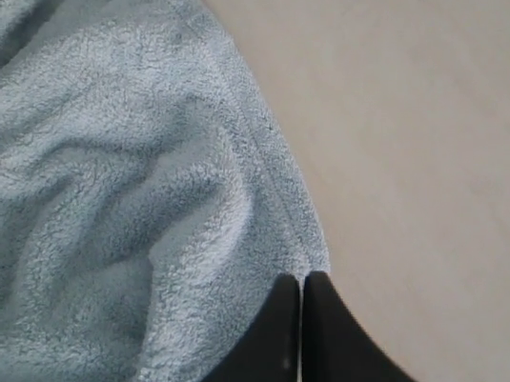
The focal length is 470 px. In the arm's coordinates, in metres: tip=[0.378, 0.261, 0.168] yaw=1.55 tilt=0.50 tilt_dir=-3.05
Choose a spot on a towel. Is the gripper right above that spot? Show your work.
Towel: pixel (157, 209)
Where the gripper would land: (312, 274)
Gap right in the picture ≈ -0.090 m
Gap up in the picture ≈ 0.036 m
Picture right, in the arm's axes = (cos(yaw), sin(yaw)) = (cos(1.55), sin(1.55)) = (0.021, 1.000)
Picture up, in the arm's axes = (-sin(yaw), cos(yaw)) = (-1.000, 0.021)
Move = gap right * picture right + gap up * picture up = -0.090 * (0.021, 1.000) + 0.036 * (-1.000, 0.021) = (-0.038, -0.089) m
New position = tip + move = (0.378, 0.261) + (-0.038, -0.089) = (0.340, 0.172) m
Length of the move = sqrt((-0.038)^2 + (-0.089)^2) = 0.097 m
Lined up (within 0.02 m)? 0.097 >= 0.02, so no
